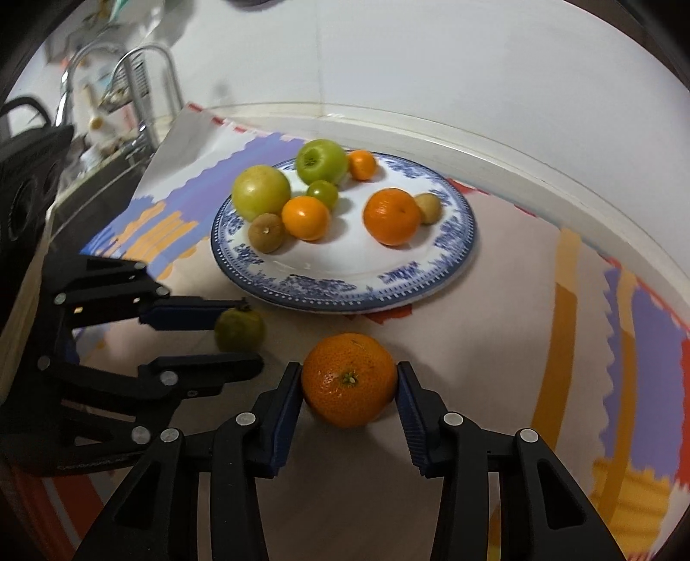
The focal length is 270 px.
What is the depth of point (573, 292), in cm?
16.4
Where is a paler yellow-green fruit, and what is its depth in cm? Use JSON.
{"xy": [240, 330], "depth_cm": 12.2}
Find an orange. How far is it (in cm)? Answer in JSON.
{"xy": [348, 373], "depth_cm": 9.7}
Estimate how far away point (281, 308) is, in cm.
16.2
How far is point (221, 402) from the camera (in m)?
0.125
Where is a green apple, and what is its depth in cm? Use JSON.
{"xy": [322, 158], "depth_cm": 20.8}
